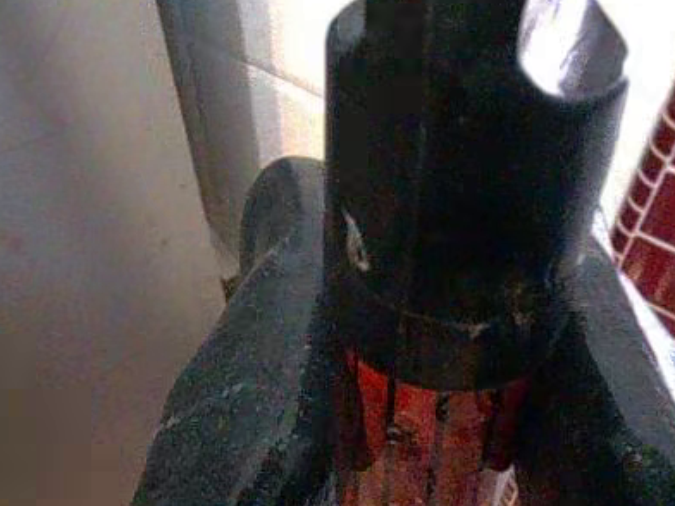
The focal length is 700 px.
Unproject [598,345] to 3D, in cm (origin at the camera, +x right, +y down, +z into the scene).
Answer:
(2.4, 0.9, 6.5)

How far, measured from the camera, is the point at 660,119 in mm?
323

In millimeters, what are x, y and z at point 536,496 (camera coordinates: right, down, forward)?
(20, 25, 73)

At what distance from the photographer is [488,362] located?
0.065 metres

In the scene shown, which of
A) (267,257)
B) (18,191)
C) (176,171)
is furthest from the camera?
(176,171)

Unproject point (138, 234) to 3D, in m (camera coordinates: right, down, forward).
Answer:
(-0.135, -0.013, 0.486)

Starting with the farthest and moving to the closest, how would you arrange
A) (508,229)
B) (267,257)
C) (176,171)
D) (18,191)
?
(176,171)
(18,191)
(267,257)
(508,229)

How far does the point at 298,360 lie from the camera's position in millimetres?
65

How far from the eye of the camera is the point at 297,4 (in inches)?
17.66

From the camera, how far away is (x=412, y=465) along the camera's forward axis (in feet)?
0.254

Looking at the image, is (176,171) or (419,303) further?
(176,171)

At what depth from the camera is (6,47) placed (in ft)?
1.100

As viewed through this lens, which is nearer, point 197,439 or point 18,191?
point 197,439

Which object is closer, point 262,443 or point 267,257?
point 262,443

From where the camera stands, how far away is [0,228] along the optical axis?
383 mm

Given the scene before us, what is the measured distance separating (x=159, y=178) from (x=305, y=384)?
0.433 metres

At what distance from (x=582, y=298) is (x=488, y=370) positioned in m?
0.013

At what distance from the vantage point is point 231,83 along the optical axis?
0.554 meters

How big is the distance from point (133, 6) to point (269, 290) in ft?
1.189

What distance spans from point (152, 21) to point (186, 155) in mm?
108

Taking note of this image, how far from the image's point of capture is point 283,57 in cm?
49.4

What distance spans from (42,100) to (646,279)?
13.52 inches
